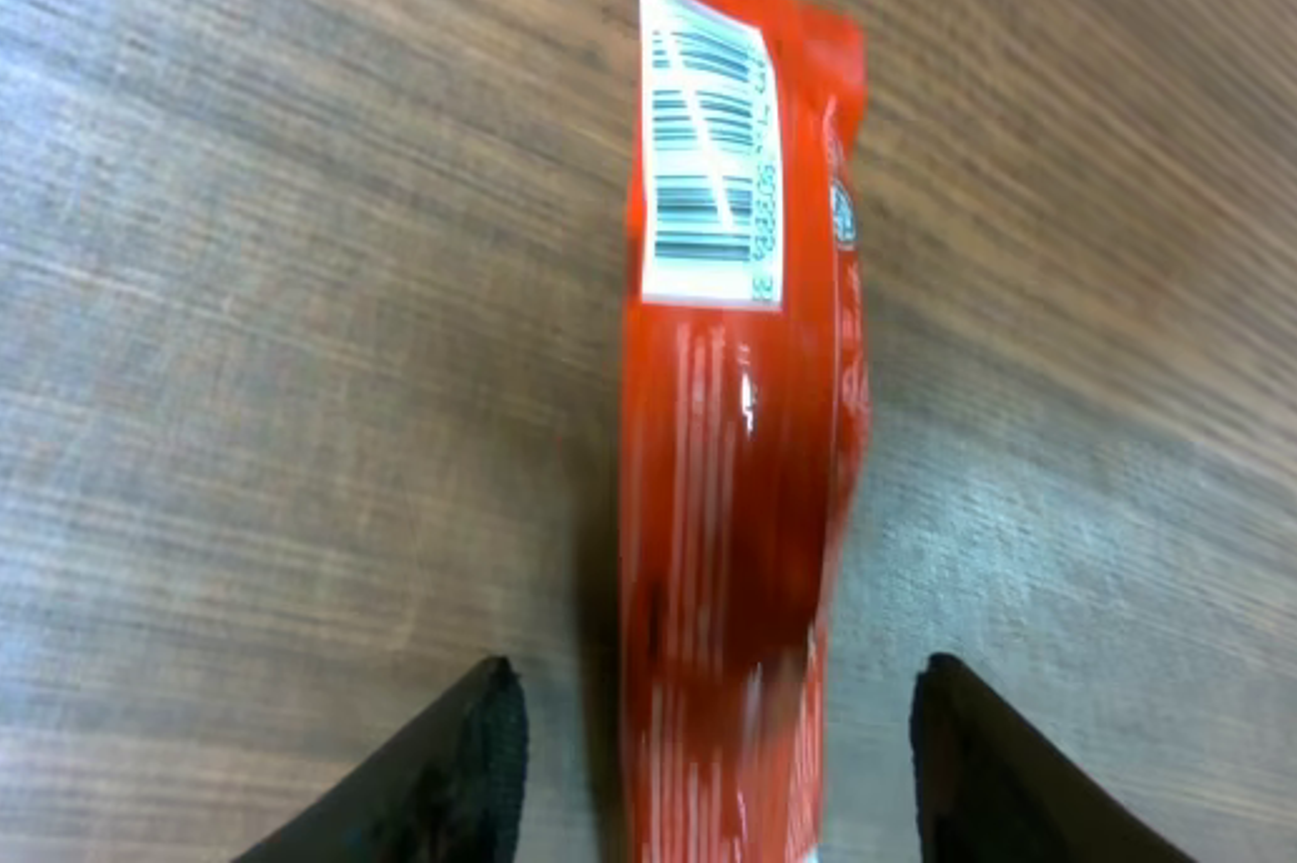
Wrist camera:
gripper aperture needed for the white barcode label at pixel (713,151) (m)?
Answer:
0.015 m
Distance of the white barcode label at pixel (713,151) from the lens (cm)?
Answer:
8.9 cm
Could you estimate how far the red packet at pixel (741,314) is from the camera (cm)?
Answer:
8.9 cm
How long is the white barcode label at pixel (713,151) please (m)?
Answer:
0.034 m
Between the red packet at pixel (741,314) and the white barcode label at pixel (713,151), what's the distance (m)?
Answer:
0.018 m
